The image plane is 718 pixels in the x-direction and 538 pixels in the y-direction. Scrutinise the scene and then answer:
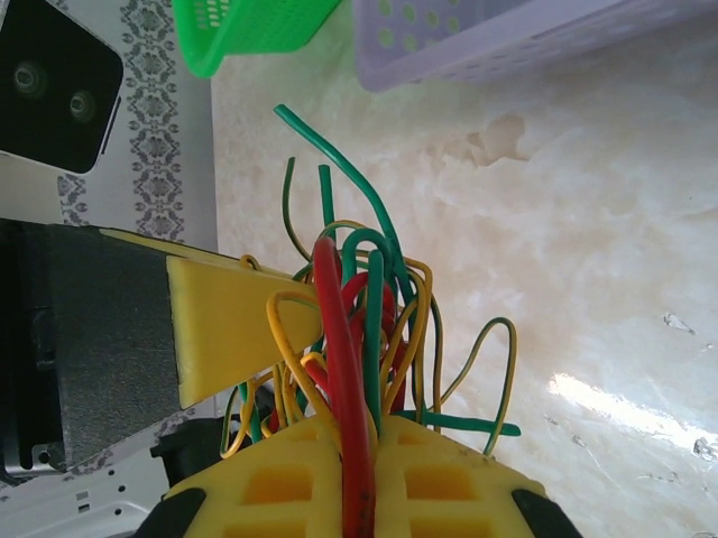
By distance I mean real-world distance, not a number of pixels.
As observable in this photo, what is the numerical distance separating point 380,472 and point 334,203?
34.1 centimetres

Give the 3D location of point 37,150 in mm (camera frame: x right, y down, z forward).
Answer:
(-96, -37, 130)

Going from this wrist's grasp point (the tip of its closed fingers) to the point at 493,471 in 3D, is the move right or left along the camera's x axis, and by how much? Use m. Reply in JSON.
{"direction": "right", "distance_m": 0.020}

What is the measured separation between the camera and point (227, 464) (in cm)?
7.2

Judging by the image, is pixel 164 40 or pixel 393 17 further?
pixel 164 40

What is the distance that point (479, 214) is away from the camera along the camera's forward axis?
0.872 feet

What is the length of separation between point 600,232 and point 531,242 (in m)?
0.037

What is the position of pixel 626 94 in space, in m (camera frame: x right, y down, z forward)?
(0.118, -0.079, 0.192)

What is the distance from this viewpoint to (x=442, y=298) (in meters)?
0.298

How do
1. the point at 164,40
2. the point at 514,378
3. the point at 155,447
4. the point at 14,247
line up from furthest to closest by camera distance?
1. the point at 164,40
2. the point at 155,447
3. the point at 514,378
4. the point at 14,247

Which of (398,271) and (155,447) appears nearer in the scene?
(398,271)

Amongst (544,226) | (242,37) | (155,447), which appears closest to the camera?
(544,226)

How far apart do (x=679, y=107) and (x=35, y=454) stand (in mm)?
249

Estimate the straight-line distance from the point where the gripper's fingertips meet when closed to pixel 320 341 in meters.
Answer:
0.034

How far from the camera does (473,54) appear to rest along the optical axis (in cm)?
15.8

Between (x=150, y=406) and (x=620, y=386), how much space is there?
8.01 inches

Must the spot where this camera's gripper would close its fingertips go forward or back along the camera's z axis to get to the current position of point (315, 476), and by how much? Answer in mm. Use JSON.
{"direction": "back", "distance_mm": 25}

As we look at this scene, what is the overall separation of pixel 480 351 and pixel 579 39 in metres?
0.175

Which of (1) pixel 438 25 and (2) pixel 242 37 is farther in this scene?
(2) pixel 242 37

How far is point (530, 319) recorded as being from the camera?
0.800 feet

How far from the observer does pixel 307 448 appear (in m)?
0.077

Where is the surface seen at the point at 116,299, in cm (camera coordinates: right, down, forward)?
(-5.6, 0.6, 10.1)

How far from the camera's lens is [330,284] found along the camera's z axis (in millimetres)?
81

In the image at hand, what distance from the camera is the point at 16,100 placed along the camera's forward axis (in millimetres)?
119

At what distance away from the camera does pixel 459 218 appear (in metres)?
0.278

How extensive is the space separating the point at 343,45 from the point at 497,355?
0.272 m

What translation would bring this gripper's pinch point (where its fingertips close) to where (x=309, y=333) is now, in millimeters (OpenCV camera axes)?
(-14, -20, 23)
